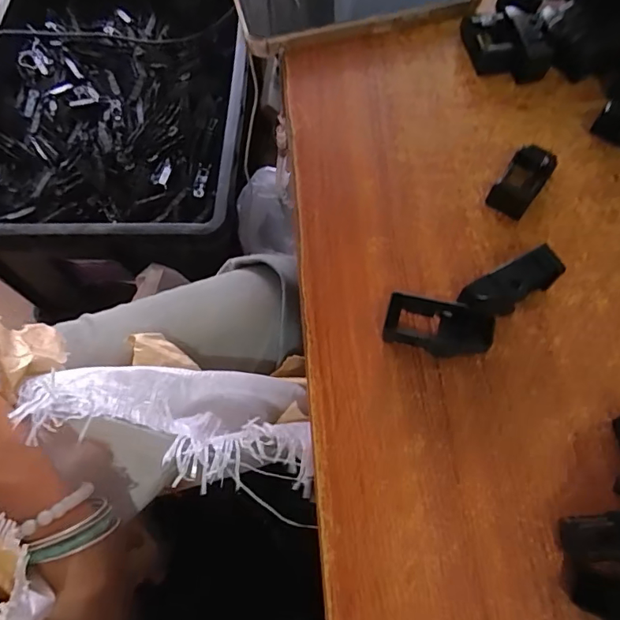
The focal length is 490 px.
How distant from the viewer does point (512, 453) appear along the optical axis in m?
0.223

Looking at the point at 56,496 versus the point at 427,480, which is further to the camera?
the point at 56,496

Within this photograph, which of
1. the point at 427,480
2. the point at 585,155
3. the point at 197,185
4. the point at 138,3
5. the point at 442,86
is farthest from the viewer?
the point at 138,3

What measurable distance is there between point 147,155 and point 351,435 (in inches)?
25.58

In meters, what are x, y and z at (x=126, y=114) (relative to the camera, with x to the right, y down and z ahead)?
(-0.288, -0.307, 0.767)

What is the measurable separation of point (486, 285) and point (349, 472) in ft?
0.358

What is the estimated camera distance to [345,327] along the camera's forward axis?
249mm

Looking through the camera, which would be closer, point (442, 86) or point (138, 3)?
point (442, 86)

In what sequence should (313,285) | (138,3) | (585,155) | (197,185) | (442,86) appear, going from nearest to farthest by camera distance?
(313,285) < (585,155) < (442,86) < (197,185) < (138,3)

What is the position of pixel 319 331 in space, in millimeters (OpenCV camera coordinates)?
(5, 11, 249)

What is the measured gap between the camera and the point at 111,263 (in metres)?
0.701

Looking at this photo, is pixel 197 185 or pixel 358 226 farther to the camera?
pixel 197 185

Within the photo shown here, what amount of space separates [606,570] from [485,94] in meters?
0.270

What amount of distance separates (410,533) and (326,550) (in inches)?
1.44

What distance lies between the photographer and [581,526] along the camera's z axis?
0.196 meters

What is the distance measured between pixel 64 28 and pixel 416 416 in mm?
960

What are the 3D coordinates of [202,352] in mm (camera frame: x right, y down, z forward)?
(-84, 33, 381)

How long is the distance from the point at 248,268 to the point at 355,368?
0.694 ft

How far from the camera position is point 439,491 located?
0.216 metres

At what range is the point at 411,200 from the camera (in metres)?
0.281

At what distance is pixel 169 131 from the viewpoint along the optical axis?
0.761 metres

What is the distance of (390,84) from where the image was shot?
316mm

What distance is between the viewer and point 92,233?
0.623 meters
